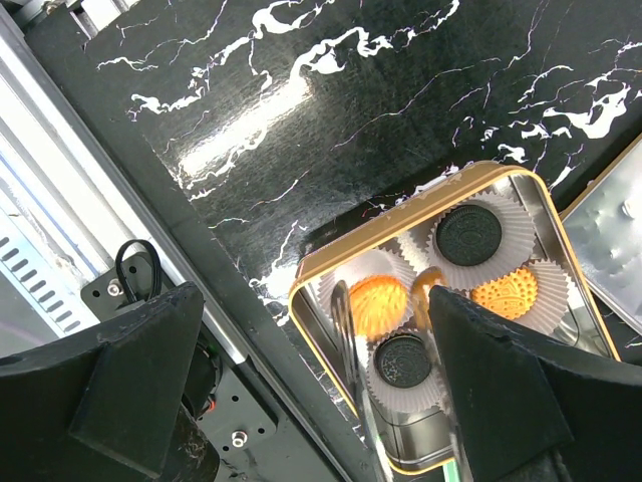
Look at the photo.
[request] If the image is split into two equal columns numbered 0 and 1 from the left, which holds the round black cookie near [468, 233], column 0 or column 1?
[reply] Column 1.
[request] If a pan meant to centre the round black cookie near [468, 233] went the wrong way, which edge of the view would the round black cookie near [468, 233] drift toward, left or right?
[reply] Right.
